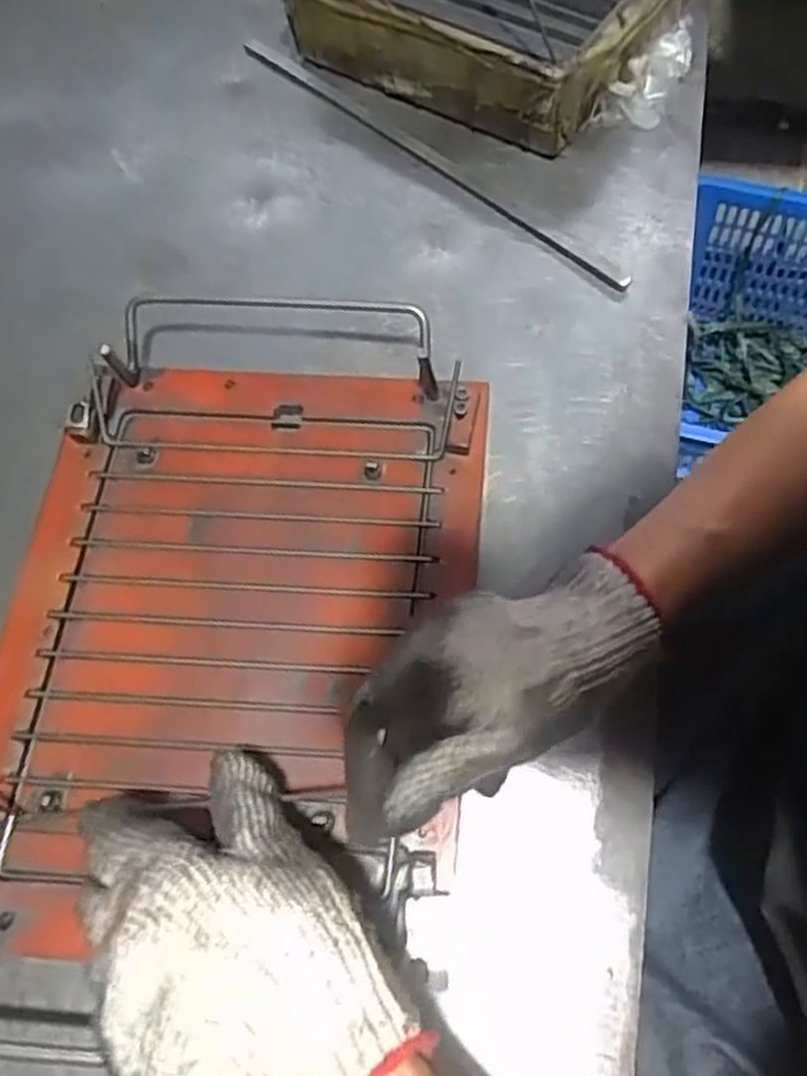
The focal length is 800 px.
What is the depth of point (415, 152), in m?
0.57
